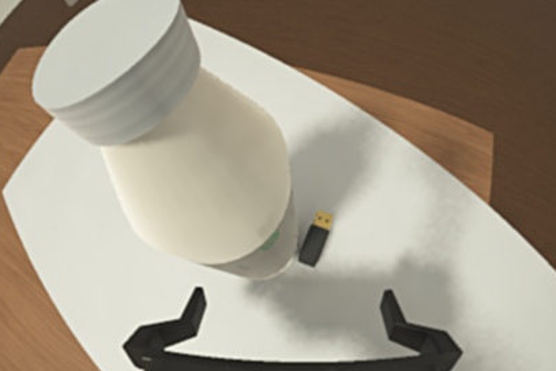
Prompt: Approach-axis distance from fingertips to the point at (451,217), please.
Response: about 7.7 centimeters

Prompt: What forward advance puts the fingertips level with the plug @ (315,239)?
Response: about 5.9 centimeters

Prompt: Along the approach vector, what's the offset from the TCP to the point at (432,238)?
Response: about 6.7 centimeters

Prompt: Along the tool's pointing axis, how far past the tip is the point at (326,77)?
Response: about 17.1 centimeters

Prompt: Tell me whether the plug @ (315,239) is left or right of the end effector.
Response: right

